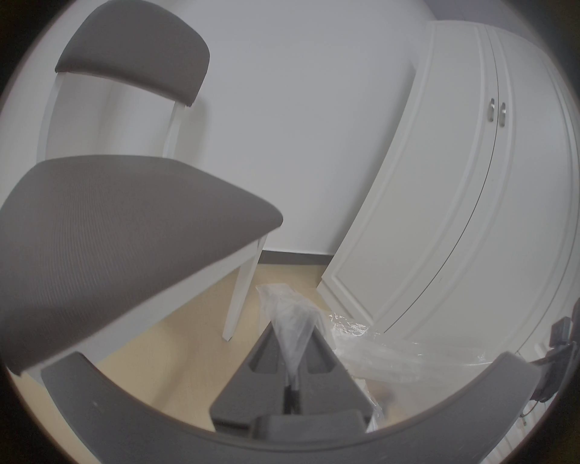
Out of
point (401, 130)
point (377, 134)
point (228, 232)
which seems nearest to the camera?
point (228, 232)

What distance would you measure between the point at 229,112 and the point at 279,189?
0.37 meters

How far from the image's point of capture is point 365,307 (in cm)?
57.2

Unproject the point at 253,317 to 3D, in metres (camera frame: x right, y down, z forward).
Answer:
(-0.137, 0.317, 0.538)

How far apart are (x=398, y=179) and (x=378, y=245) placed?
0.889 ft

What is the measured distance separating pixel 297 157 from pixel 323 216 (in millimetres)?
369

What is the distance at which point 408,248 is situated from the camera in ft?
1.53

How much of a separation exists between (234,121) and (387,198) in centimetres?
63.8

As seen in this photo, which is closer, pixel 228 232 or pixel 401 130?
pixel 228 232

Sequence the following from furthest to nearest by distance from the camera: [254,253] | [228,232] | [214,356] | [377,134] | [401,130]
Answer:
[377,134] > [401,130] > [214,356] > [254,253] > [228,232]

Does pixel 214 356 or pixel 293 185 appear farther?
pixel 293 185

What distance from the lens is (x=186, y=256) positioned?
9.7cm

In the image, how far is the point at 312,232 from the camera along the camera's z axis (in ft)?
2.97

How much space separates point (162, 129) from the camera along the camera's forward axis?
357 mm

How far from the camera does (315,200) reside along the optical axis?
0.80 m

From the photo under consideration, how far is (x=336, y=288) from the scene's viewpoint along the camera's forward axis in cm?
71.1

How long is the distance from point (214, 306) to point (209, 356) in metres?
0.18

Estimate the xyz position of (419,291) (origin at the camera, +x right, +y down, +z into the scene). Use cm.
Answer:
(43.2, 19.8, 41.0)

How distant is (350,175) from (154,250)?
2.919ft

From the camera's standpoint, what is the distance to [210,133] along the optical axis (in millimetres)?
450

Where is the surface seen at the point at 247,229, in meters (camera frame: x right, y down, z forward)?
(-0.048, -0.004, 0.173)

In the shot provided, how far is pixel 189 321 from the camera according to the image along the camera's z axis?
41.4 centimetres

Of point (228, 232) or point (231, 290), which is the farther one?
point (231, 290)
